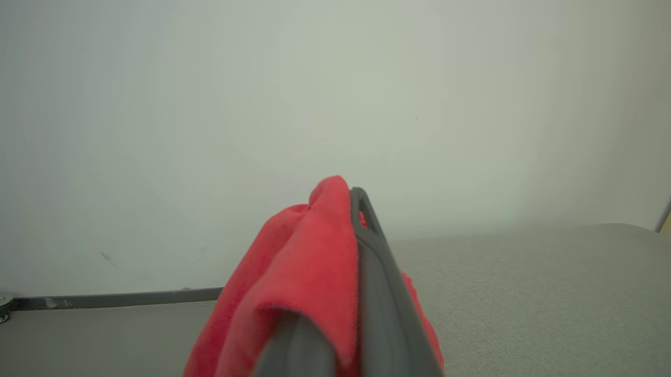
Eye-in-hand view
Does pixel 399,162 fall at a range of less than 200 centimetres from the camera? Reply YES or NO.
YES.

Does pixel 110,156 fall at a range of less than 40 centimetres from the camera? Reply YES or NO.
NO.

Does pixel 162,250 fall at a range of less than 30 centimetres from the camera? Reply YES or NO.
NO.

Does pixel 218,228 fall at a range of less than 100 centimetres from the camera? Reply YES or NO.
YES.

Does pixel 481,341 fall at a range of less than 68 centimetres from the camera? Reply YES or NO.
YES.

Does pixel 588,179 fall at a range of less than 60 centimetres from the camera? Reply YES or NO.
NO.

